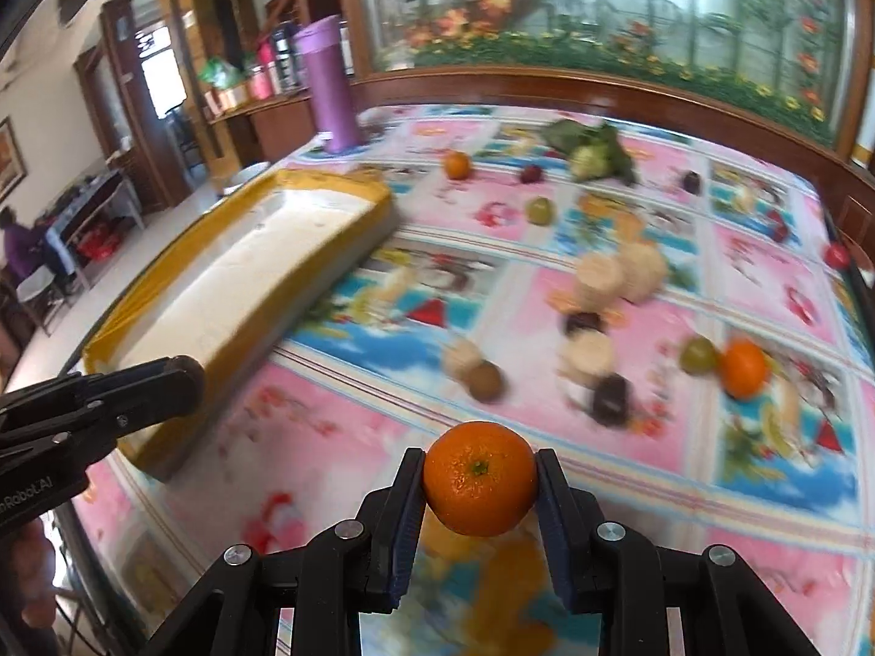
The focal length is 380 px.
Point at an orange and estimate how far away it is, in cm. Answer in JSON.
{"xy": [480, 478], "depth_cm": 9.9}
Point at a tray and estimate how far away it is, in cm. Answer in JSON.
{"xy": [245, 296], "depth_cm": 28.1}
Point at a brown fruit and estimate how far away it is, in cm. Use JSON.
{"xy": [486, 380], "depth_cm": 19.4}
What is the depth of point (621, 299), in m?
0.246
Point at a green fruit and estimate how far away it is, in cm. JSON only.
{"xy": [699, 354], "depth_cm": 19.2}
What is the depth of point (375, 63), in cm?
112.3
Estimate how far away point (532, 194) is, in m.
0.342
